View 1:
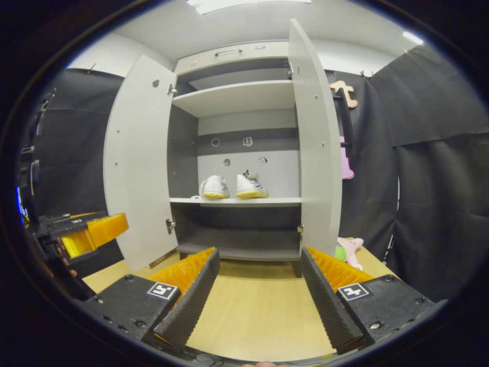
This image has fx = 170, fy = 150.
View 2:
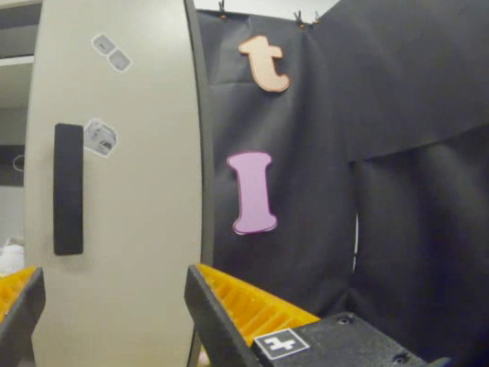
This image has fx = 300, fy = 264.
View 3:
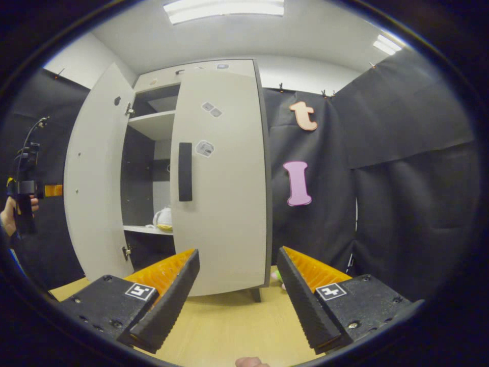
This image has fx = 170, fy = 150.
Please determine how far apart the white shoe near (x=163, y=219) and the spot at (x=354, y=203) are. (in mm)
1147 mm

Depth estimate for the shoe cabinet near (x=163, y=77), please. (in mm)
483 mm

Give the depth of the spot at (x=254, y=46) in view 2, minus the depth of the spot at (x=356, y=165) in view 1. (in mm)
267 mm

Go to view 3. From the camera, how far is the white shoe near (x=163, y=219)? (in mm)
438 mm

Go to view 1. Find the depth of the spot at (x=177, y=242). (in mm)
558 mm

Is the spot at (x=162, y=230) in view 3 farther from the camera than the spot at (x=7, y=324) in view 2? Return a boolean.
True

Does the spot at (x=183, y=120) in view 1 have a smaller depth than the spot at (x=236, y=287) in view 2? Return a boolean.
False

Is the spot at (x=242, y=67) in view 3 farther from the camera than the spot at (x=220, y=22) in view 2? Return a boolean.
False

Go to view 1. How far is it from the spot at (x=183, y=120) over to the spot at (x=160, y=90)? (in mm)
217 mm

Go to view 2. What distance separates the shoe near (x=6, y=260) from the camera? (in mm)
323 mm

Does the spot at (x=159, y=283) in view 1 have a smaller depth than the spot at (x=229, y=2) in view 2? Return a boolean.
True

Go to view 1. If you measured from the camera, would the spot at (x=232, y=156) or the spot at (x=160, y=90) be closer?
The spot at (x=160, y=90)

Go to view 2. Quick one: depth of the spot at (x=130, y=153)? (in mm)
360 mm

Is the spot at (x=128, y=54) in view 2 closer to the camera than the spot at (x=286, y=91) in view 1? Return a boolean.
True

